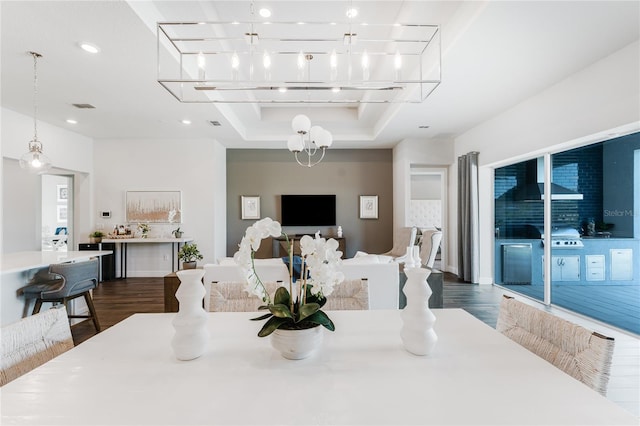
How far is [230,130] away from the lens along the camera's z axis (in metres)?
5.39

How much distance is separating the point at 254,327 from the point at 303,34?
321 centimetres

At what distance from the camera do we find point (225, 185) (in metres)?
6.64

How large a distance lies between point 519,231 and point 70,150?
765 centimetres

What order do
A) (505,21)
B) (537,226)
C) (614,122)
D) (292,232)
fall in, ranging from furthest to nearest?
1. (292,232)
2. (537,226)
3. (614,122)
4. (505,21)

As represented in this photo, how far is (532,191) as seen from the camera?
4309mm

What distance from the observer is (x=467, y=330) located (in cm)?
134

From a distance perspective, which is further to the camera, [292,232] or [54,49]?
[292,232]

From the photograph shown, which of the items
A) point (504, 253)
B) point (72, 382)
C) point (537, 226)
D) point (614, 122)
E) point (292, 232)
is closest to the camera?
point (72, 382)

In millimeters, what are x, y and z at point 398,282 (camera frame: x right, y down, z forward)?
(777, 687, 3002)

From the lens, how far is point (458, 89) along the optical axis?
355cm

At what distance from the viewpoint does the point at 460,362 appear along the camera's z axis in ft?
3.43

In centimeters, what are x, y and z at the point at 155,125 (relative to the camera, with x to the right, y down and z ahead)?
(-274, -146, 506)

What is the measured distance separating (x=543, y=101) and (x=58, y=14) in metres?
4.84

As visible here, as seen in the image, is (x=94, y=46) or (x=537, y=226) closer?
(x=94, y=46)

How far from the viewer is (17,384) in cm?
90

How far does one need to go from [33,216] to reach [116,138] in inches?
88.7

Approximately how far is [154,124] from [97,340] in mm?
4635

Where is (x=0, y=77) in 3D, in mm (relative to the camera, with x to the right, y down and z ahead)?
(-3426, -1453, 3254)

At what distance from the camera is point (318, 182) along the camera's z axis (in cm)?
678

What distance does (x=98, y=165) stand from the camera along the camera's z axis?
5.93 meters

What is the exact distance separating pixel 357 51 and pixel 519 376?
3.75 meters

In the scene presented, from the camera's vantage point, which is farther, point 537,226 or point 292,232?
point 292,232
